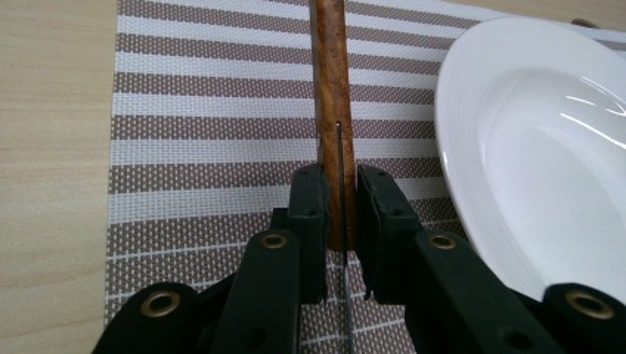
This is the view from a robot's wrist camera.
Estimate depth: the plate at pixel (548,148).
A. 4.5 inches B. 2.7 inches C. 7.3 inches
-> C. 7.3 inches
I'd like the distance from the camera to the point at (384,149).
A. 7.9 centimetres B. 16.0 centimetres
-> B. 16.0 centimetres
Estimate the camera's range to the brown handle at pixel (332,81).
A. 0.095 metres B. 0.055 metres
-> A. 0.095 metres
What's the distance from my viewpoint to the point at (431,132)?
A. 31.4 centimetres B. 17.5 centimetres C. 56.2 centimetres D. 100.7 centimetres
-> B. 17.5 centimetres
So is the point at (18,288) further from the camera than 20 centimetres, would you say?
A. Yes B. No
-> B. No
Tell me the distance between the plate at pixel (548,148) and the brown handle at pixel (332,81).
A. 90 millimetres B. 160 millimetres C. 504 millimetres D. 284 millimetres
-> B. 160 millimetres
